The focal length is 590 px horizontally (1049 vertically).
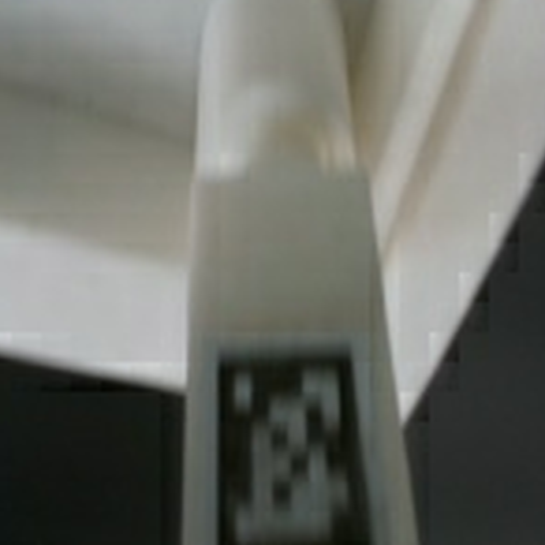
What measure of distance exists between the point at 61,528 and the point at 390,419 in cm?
20.0

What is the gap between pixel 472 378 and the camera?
21.1 centimetres

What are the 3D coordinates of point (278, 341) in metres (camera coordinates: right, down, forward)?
(0.001, 0.006, 0.086)

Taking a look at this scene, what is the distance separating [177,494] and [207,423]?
163 millimetres

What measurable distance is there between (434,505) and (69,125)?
0.580 ft

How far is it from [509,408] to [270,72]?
150 mm

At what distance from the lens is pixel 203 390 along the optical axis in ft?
0.27

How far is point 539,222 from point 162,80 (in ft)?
0.37

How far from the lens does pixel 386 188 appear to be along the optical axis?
0.413 feet

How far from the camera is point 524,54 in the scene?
0.11 m

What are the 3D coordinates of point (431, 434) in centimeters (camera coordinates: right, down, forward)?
(6.0, 3.5, 22.5)

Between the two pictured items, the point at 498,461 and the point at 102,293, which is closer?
the point at 102,293

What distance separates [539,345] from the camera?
0.20 m

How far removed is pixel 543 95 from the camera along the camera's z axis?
116 mm

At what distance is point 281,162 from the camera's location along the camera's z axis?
0.10 metres

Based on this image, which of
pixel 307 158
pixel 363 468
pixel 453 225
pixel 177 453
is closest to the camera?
pixel 363 468

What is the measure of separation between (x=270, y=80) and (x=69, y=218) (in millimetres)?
51

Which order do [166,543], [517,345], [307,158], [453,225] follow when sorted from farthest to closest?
[166,543] → [517,345] → [453,225] → [307,158]

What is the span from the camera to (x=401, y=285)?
14.0 centimetres

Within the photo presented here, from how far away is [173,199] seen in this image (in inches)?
5.38

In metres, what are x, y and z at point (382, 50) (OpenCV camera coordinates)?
(0.023, -0.027, 0.127)

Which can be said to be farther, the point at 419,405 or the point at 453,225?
the point at 419,405

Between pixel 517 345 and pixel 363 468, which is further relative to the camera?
pixel 517 345
